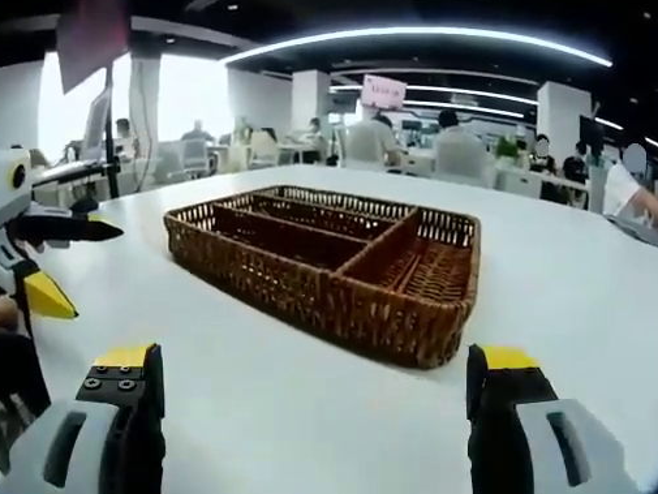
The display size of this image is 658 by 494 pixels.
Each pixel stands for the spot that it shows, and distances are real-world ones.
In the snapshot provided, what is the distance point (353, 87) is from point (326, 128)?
1.351 m

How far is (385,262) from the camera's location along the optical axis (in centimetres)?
28.9

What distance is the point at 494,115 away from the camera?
396.8 cm

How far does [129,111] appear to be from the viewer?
8.799 feet

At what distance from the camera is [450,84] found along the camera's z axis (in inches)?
159.01

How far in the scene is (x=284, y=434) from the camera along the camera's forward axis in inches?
4.86

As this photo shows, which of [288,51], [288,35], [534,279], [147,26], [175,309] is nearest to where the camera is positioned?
[175,309]

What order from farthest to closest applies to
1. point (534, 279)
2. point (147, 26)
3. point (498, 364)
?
point (147, 26) > point (534, 279) > point (498, 364)

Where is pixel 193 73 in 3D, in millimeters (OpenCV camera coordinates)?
(-2130, -2762, 3373)

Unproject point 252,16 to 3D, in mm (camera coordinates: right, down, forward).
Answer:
(-1027, -3257, 2770)

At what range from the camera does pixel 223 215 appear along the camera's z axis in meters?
0.365

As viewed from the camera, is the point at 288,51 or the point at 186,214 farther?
the point at 288,51

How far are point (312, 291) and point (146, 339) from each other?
0.456ft

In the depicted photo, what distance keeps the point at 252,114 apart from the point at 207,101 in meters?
0.952

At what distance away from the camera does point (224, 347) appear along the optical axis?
0.185m

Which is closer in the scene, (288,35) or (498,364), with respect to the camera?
(498,364)

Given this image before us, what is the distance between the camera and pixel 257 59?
4.145 m

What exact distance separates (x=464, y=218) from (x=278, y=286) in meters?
0.282

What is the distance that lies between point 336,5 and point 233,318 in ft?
12.747

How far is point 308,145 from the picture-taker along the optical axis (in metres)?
3.886

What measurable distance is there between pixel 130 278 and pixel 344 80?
568.2cm

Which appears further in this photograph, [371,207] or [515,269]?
[371,207]

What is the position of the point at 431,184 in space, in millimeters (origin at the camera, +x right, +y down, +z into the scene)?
(379, -224, 943)
